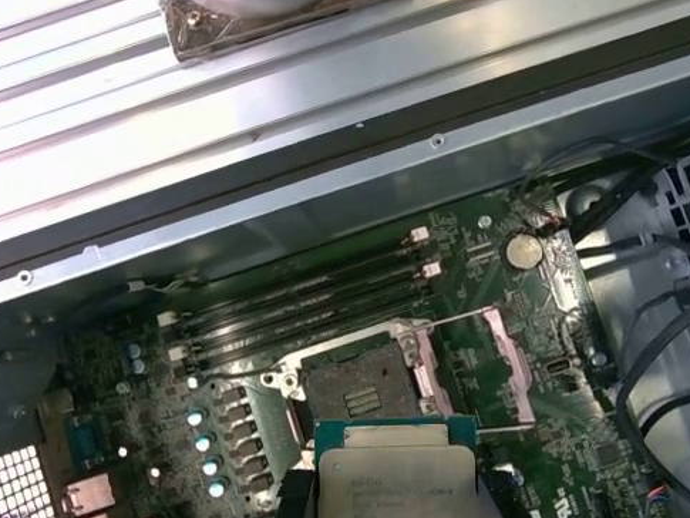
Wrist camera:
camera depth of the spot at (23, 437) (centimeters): 28
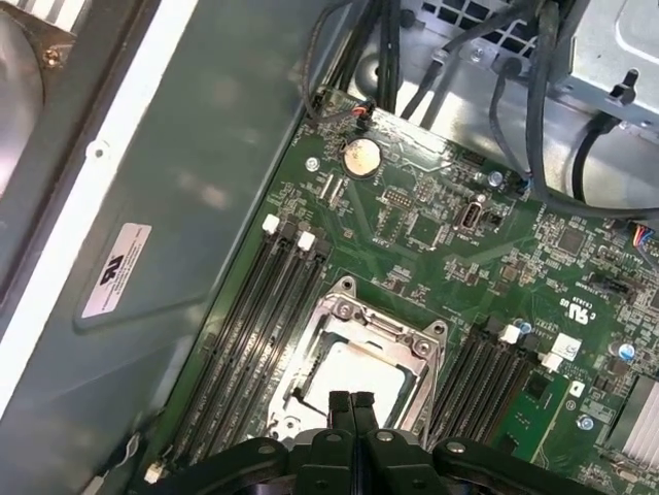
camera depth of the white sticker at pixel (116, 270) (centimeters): 12
